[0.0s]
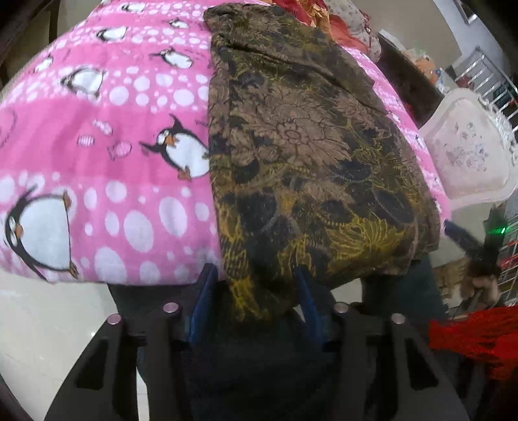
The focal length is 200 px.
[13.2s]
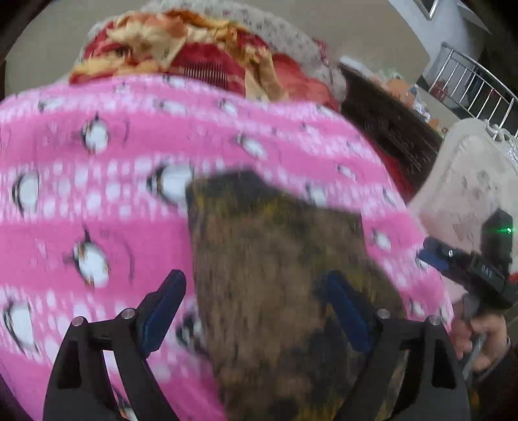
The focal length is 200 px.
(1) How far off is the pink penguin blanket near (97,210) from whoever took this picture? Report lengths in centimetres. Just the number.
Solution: 14
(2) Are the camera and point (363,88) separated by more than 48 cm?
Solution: Yes.
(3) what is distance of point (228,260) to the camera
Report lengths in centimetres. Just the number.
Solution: 15
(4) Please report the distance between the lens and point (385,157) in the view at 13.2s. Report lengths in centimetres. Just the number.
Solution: 59
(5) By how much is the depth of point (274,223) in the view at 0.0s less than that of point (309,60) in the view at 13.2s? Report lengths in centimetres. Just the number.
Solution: 60
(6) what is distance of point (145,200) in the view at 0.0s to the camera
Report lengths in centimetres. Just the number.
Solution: 10
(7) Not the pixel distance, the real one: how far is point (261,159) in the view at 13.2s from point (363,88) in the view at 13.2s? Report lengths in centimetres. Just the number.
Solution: 116
